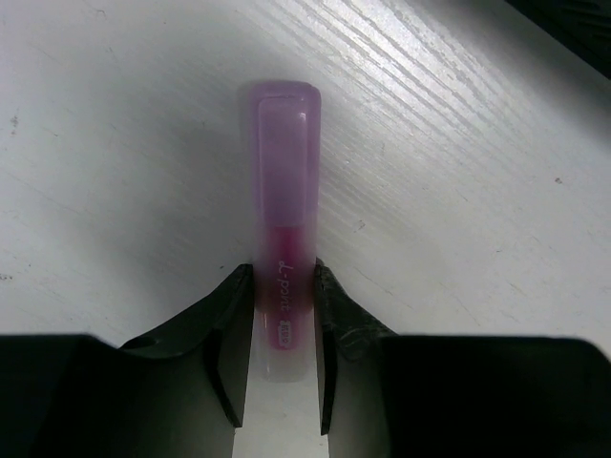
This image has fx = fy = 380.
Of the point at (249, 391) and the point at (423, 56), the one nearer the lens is the point at (423, 56).
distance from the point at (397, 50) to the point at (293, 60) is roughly 3.4 cm
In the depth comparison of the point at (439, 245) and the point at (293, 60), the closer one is the point at (293, 60).
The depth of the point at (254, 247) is 14.4 cm.
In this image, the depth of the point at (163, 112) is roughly 12.6 cm.
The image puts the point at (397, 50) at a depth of 12.0 cm.
